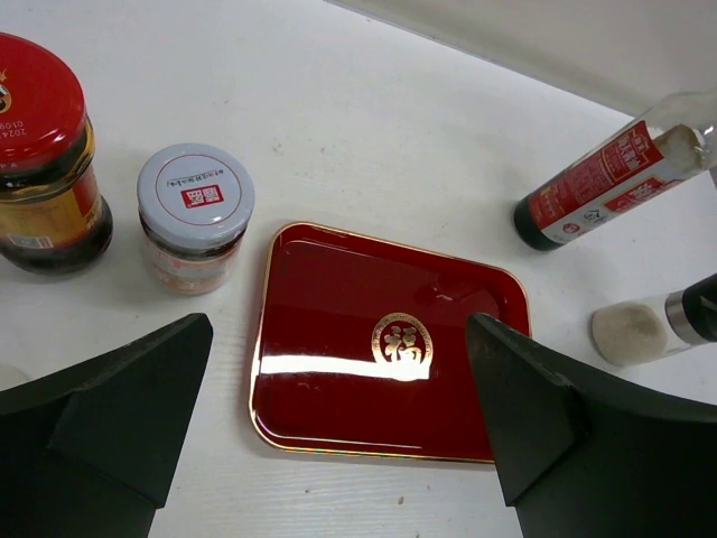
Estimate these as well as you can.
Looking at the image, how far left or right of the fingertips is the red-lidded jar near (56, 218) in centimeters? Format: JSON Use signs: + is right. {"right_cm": -14.8}
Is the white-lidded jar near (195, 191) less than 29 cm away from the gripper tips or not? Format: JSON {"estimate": true}
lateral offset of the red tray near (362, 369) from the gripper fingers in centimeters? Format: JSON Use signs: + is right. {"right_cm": 1.4}
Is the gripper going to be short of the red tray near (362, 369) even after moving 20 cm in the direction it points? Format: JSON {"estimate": false}
